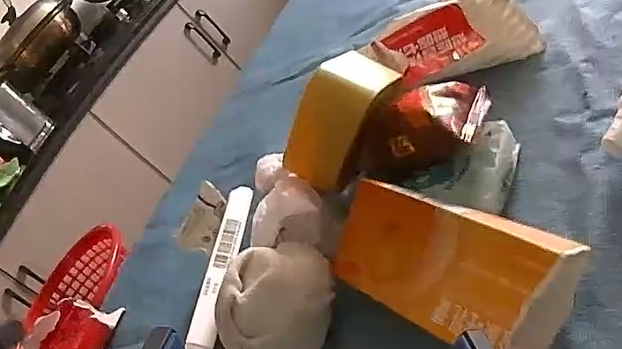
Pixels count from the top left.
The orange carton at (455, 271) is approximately 5.0 centimeters in width.
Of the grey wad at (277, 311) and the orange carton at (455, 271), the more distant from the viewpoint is the grey wad.
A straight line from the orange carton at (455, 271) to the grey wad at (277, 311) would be 7.7 centimeters long.
